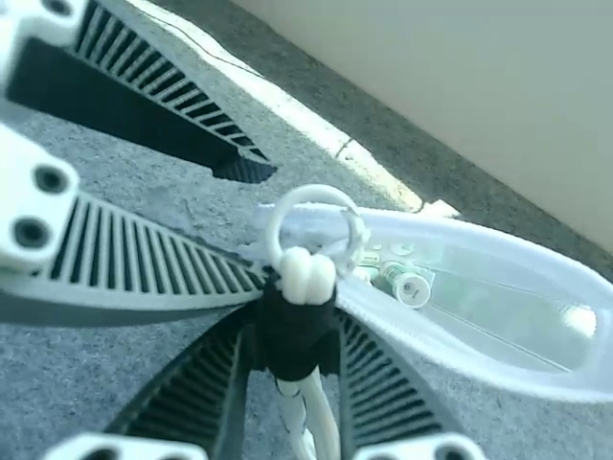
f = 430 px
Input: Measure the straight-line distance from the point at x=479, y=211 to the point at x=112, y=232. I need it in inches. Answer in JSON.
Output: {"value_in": 15.9}
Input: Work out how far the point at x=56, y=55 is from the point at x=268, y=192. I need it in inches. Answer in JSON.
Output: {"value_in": 10.5}
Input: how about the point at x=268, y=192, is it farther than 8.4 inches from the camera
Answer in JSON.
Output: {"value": true}
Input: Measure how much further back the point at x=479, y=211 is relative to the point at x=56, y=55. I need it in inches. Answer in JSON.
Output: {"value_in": 13.6}
